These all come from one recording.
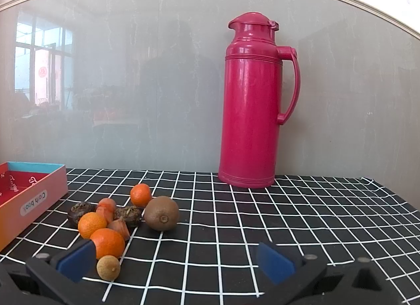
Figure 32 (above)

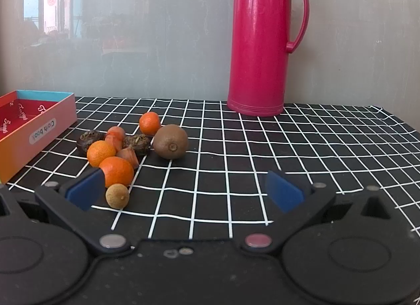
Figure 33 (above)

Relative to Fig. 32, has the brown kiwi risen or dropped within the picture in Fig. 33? risen
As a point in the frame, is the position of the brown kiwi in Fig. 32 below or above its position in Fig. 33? below
